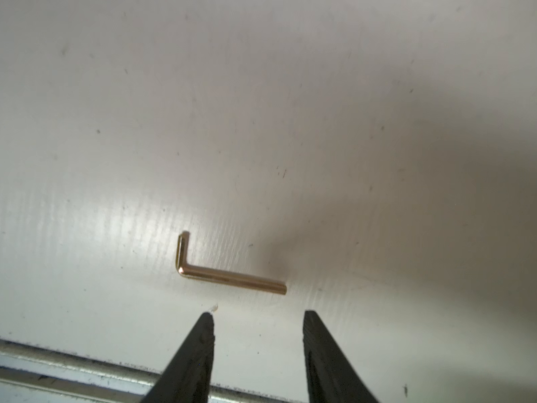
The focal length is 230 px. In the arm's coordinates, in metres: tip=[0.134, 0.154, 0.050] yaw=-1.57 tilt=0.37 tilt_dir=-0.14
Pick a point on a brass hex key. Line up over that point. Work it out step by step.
Brass hex key: at (231, 275)
Spot straight below the gripper: (251, 277)
Error right in the image ~ -0.012 m
Error up in the image ~ 0.001 m
Image right, in the arm's axes = (cos(yaw), sin(yaw)) = (cos(-1.57), sin(-1.57)) = (0.001, -1.000)
Image up, in the arm's axes = (-sin(yaw), cos(yaw)) = (1.000, 0.001)
Move = error right * image right + error up * image up = -0.012 * (0.001, -1.000) + 0.001 * (1.000, 0.001) = (0.001, 0.012) m
New position = tip + move = (0.134, 0.154) + (0.001, 0.012) = (0.135, 0.166) m
Length of the move = sqrt(0.001**2 + 0.012**2) = 0.012 m
Lined up already (within 0.02 m)? 0.012 < 0.02, so yes
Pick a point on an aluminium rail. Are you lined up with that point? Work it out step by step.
Aluminium rail: at (33, 363)
Spot straight below the gripper: (251, 277)
Error right in the image ~ -0.134 m
Error up in the image ~ -0.049 m
Image right, in the arm's axes = (cos(yaw), sin(yaw)) = (cos(-1.57), sin(-1.57)) = (0.001, -1.000)
Image up, in the arm's axes = (-sin(yaw), cos(yaw)) = (1.000, 0.001)
Move = error right * image right + error up * image up = -0.134 * (0.001, -1.000) + (-0.049) * (1.000, 0.001) = (-0.049, 0.134) m
New position = tip + move = (0.134, 0.154) + (-0.049, 0.134) = (0.085, 0.288) m
Length of the move = sqrt((-0.049)**2 + 0.134**2) = 0.143 m
Lined up (within 0.02 m)? 0.143 >= 0.02, so no
